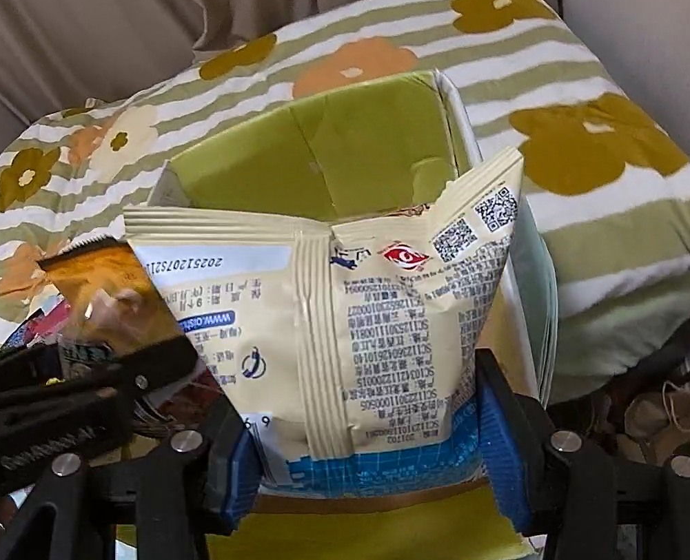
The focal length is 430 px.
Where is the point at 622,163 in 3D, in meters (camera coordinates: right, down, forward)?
(0.359, -0.146, 0.444)

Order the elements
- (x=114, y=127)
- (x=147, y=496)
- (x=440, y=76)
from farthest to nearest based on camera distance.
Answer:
(x=114, y=127) → (x=440, y=76) → (x=147, y=496)

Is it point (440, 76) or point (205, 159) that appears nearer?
point (440, 76)

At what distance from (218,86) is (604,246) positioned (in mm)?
1020

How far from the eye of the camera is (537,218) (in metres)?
0.470

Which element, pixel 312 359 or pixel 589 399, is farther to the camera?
pixel 589 399

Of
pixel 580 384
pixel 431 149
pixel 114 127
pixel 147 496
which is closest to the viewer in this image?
pixel 147 496

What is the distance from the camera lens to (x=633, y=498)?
5.9 cm

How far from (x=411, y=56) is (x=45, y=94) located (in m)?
1.473

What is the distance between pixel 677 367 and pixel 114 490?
82.6cm

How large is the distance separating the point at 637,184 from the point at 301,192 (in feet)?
1.326

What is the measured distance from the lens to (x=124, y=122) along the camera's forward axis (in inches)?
43.06

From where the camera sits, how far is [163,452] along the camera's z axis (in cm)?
7.7

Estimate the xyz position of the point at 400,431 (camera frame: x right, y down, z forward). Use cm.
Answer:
(1.2, 3.5, 9.1)

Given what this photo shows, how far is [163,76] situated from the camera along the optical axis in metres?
1.329

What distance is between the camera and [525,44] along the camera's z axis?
690mm

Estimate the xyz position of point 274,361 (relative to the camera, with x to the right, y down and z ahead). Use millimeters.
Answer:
(-16, 18, 91)

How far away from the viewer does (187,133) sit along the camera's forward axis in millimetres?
961

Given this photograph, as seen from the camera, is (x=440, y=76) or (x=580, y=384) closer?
(x=440, y=76)

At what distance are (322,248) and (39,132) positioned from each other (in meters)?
1.674

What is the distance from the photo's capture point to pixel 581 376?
0.544m

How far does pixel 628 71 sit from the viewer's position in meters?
0.766

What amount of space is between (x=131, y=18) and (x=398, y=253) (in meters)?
1.519
